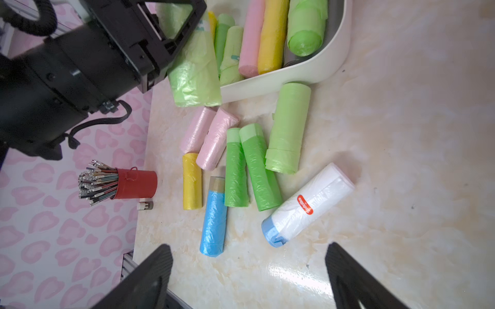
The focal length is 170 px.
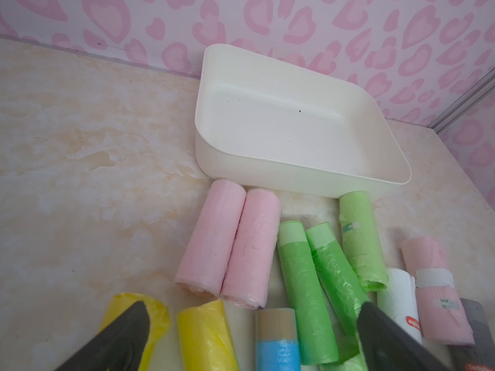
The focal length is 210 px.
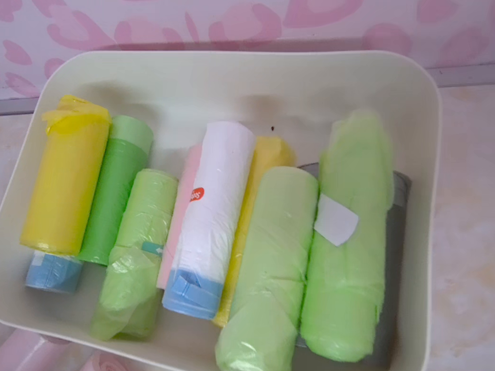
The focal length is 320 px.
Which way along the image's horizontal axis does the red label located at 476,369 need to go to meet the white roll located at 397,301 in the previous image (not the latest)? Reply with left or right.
left
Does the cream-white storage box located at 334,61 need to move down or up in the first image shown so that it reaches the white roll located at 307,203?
down
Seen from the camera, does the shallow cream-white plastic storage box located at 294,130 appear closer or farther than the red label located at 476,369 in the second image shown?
farther
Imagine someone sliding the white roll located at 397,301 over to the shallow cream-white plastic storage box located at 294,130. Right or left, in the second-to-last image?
left
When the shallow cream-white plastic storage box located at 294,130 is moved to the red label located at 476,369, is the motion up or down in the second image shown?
down
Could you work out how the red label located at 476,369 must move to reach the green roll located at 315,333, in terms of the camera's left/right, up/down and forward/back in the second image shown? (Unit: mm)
left 201 mm / up 61 mm / back 33 mm
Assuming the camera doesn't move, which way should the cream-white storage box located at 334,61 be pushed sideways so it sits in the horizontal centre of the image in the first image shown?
left
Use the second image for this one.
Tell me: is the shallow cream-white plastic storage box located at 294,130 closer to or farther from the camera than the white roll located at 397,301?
farther
